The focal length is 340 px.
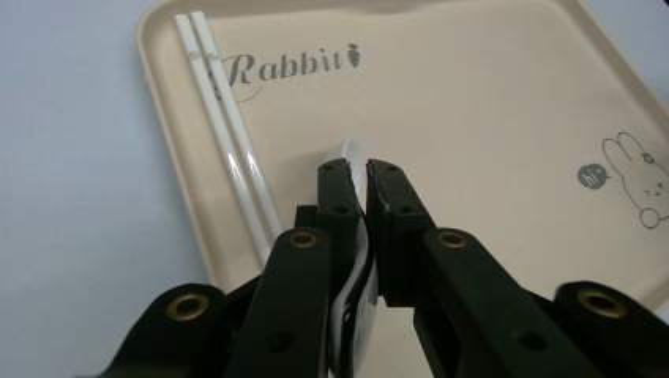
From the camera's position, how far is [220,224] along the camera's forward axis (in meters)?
0.156

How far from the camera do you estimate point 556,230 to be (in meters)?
0.219

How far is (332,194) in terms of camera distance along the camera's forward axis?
93 millimetres

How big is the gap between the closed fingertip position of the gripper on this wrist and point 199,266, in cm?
8.3

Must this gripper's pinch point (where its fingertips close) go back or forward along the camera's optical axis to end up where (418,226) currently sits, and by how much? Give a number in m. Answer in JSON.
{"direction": "back", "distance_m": 0.031}

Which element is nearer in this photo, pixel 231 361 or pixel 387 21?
pixel 231 361

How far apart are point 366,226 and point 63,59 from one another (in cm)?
17.9

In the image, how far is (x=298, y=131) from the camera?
0.622ft

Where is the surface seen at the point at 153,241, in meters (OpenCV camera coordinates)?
(-0.080, 0.023, 0.150)

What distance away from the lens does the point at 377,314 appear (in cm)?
16.4

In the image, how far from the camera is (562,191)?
0.235 meters

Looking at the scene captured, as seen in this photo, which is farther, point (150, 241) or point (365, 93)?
point (365, 93)

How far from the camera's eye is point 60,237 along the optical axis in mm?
139

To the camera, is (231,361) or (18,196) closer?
(231,361)

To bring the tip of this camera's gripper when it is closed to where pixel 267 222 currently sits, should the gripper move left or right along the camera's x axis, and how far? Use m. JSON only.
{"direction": "left", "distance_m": 0.042}

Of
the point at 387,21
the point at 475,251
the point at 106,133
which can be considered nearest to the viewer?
the point at 475,251

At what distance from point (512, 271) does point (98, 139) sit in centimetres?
22.9

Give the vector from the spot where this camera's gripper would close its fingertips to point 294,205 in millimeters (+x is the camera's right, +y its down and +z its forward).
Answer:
(-30, 1, 58)

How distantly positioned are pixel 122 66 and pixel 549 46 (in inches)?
13.01

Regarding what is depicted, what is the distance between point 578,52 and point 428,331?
0.347m

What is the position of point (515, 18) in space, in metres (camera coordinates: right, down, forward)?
(0.159, -0.151, 0.299)

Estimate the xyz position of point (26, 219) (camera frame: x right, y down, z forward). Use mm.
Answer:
(-125, 12, 138)

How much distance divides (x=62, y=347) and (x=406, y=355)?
140 mm

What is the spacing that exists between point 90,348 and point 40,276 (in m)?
0.035

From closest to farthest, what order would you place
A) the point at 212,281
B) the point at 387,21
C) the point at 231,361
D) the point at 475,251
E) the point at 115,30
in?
the point at 231,361, the point at 475,251, the point at 212,281, the point at 115,30, the point at 387,21

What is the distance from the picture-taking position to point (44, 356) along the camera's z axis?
0.123 meters

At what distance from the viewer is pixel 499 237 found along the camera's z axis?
0.669 feet
